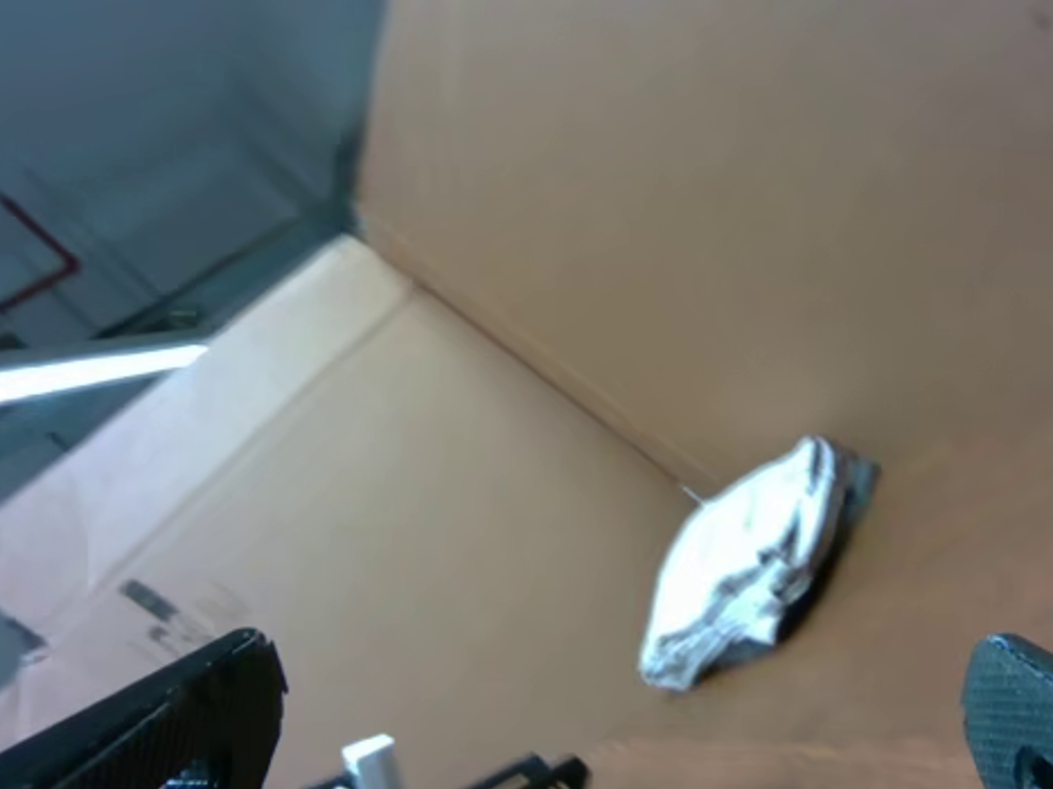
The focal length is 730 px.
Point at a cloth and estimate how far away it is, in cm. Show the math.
Location: (751, 548)
Opposite edges: (666, 688), (821, 437)
Apparent span = sqrt((821 - 666)^2 + (688 - 437)^2) = 295 px
Actual span ≈ 34.6 cm
Distance from the camera = focal length * actual span / apparent span = 730 * 34.6 / 295 = 85.6 cm
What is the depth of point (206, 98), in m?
2.943
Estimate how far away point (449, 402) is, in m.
1.169
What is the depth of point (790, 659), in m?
0.682
